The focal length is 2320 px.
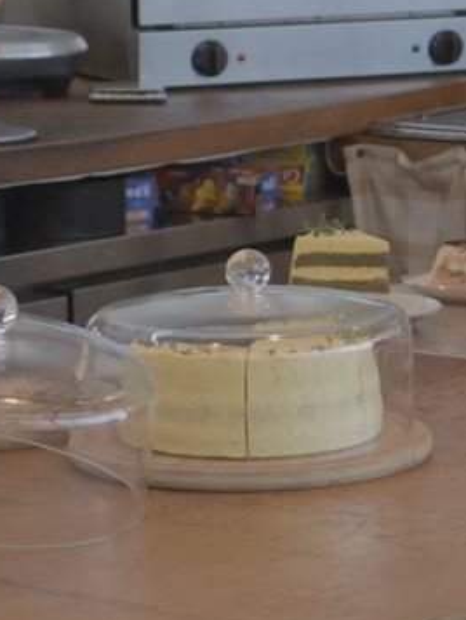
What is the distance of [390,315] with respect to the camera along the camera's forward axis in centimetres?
173

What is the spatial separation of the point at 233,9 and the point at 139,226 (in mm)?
543

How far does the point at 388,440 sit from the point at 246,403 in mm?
137

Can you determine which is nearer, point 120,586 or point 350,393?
point 120,586

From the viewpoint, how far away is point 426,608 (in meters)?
1.37

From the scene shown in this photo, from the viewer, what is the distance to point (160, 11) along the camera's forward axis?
142 inches

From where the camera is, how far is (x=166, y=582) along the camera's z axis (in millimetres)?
1431

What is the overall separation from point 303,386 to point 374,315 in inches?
4.2

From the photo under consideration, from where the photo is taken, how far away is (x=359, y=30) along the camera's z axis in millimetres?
3772

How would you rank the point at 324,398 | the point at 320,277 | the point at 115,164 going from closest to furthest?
the point at 324,398 → the point at 320,277 → the point at 115,164

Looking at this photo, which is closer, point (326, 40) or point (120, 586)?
point (120, 586)

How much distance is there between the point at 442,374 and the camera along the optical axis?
2033mm

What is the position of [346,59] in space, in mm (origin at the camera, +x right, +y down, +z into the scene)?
(185, -408, 3769)

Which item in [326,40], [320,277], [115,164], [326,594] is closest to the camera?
[326,594]

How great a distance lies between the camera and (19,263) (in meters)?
3.08

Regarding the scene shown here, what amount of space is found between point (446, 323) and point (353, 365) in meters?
0.54

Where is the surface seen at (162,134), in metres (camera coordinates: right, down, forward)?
(-0.10, -0.24, 3.23)

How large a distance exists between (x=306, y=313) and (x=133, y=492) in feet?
0.69

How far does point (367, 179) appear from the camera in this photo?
3482 millimetres

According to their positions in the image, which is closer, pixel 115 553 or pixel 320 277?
pixel 115 553

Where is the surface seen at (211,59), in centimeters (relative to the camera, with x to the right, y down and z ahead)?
(-3, -39, 363)

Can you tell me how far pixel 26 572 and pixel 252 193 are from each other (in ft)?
6.51

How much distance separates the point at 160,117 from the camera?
3361mm
